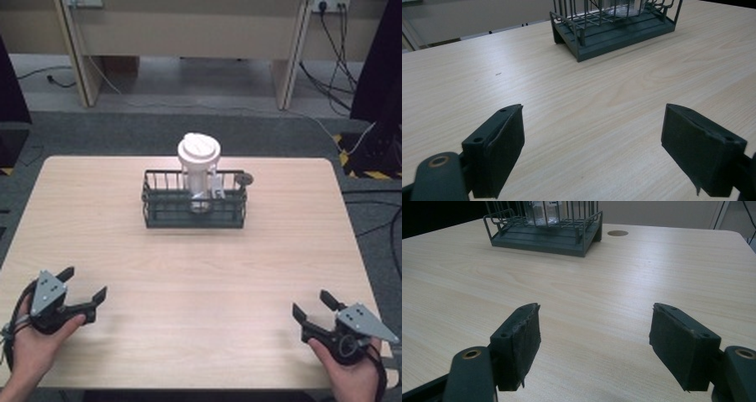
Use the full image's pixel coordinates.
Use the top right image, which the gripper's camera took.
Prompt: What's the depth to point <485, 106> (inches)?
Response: 8.6 inches.

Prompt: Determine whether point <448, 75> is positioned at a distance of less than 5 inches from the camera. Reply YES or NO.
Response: NO.

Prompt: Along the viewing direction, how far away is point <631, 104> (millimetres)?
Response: 208 millimetres.

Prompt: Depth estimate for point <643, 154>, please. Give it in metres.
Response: 0.158 metres.

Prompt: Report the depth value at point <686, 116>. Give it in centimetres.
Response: 8.0 centimetres.

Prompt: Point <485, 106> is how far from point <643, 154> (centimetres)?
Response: 18.5 centimetres.

